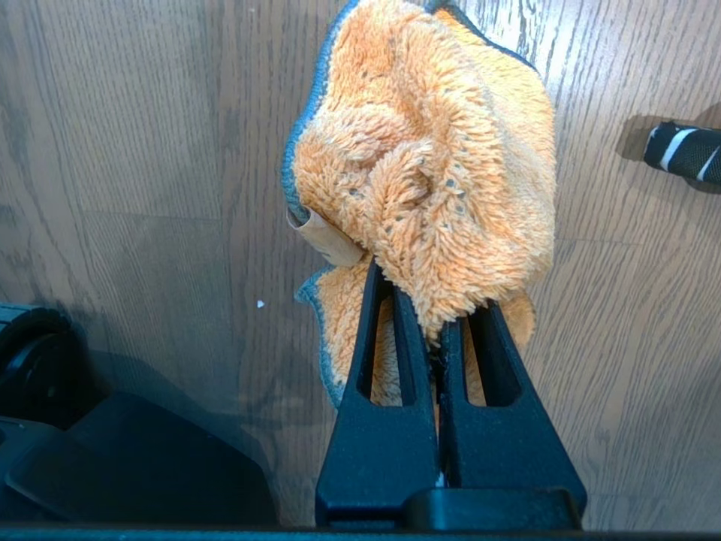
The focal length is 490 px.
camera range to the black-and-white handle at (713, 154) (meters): 0.301
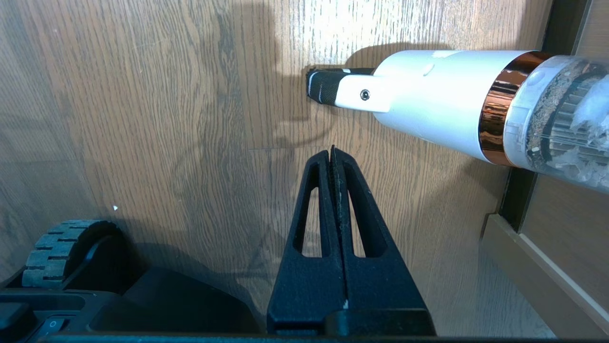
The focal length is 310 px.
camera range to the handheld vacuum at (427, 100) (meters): 0.228
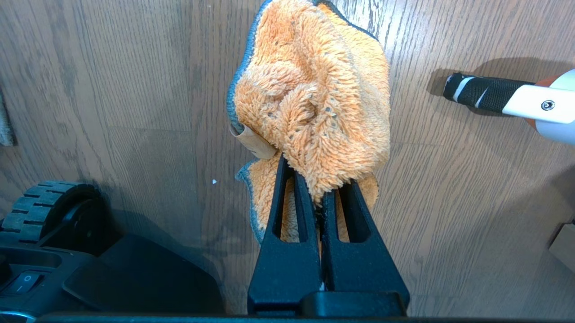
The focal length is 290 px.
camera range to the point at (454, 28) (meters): 0.364
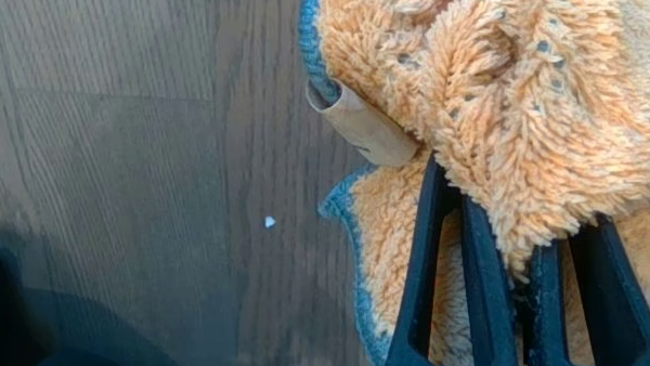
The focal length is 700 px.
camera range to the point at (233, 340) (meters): 0.521
